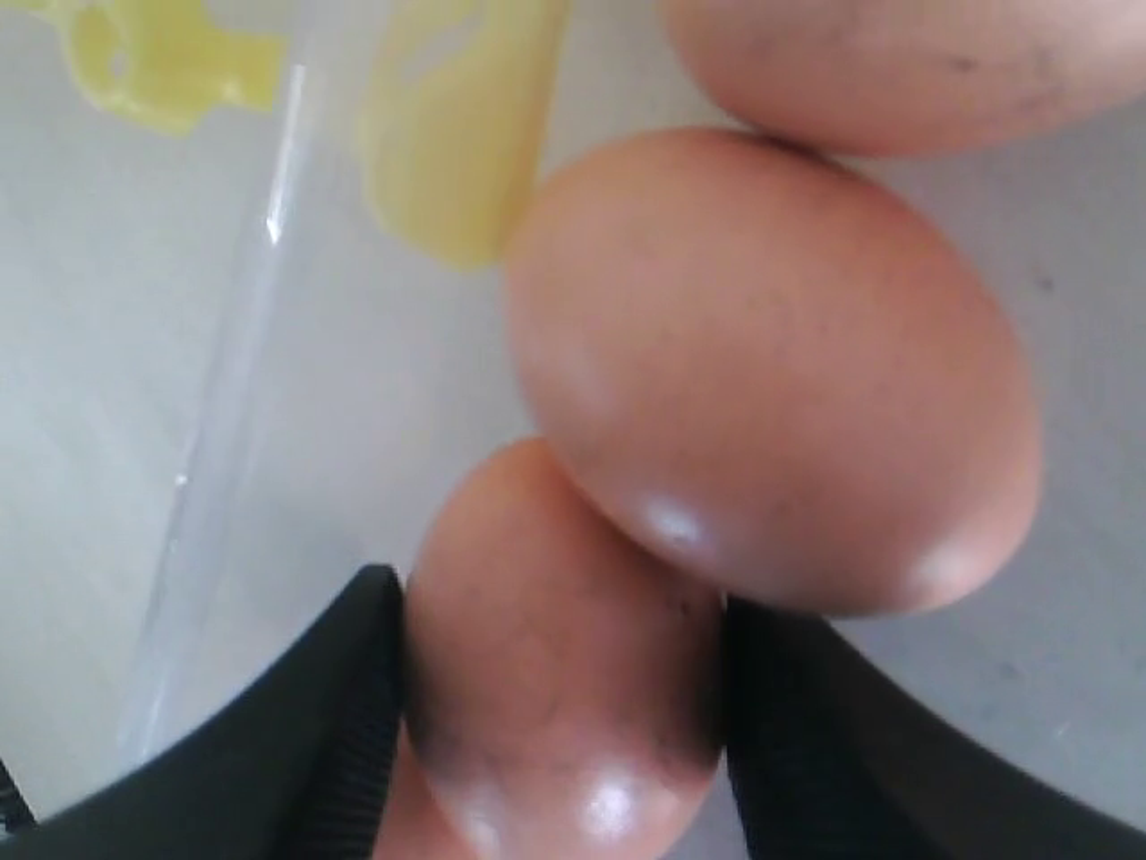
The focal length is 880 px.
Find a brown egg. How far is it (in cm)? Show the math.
Pixel: (563, 653)
Endpoints: (409, 651), (718, 651)
Size in pixels = 718 - 409 = 309 px
Physical size: about 3.6 cm
Depth = focal length * physical size / size in pixels = 880 * 3.6 / 309 = 10.3 cm
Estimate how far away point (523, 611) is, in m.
0.096
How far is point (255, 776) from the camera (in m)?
0.072
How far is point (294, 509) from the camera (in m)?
0.180
